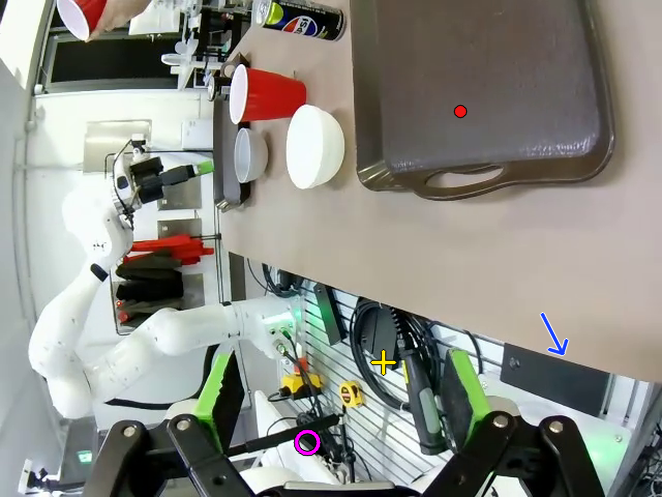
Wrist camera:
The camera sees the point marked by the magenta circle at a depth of 92.8 centimetres.
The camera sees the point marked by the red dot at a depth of 30.7 centimetres.
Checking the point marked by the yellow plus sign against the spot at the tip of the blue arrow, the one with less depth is the spot at the tip of the blue arrow.
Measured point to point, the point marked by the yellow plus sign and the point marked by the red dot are 50.0 centimetres apart.
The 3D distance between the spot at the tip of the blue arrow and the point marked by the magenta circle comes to 84.1 centimetres.
